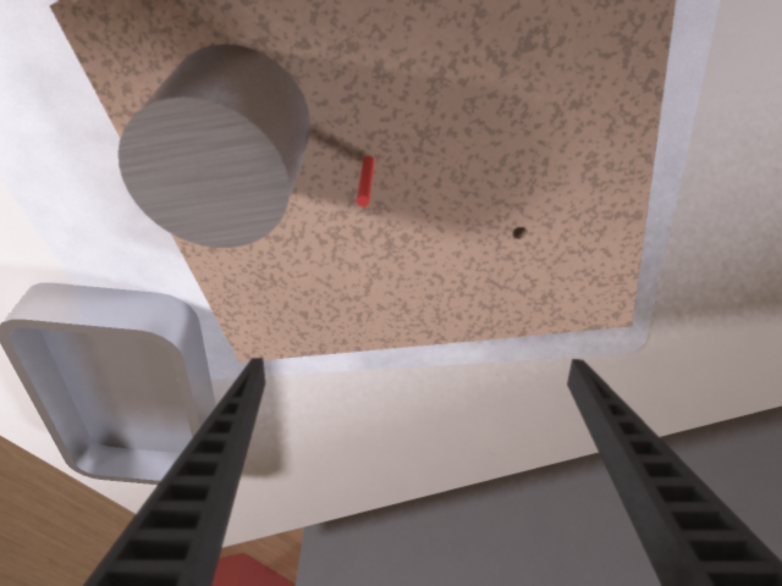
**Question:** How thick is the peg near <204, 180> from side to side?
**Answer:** 5.5 cm

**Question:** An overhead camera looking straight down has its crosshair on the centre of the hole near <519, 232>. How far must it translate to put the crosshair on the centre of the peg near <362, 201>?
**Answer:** 7.2 cm

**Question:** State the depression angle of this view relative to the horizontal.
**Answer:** 48 deg

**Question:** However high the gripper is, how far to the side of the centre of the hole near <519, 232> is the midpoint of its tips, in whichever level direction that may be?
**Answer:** 4.5 cm

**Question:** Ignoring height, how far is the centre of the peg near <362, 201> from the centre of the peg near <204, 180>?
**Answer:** 5.2 cm

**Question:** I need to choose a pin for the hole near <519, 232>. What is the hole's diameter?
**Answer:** 0.6 cm

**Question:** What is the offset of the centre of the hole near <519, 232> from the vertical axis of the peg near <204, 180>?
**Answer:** 12.4 cm

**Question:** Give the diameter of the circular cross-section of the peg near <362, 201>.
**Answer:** 0.5 cm

